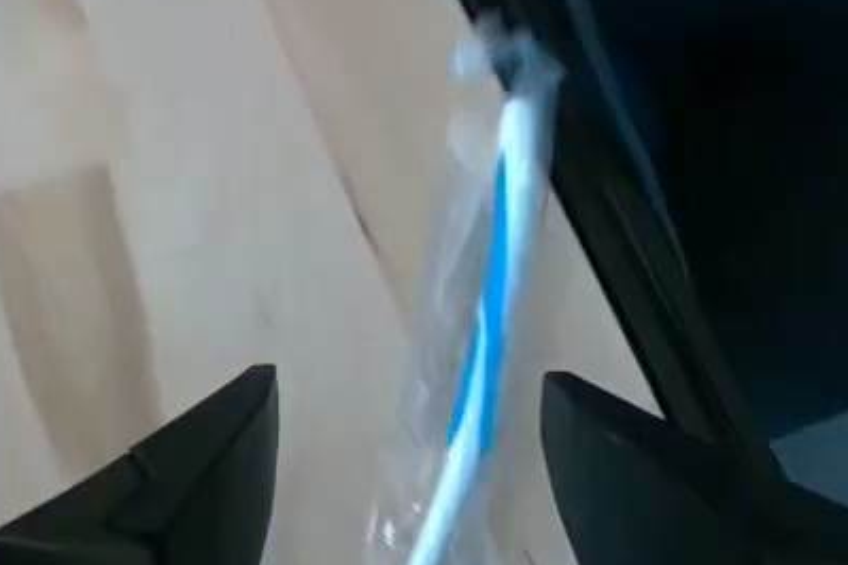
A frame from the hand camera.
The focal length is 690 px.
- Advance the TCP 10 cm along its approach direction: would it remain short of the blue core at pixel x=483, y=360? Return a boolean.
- false
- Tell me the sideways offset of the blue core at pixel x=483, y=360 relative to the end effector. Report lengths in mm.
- right: 21 mm
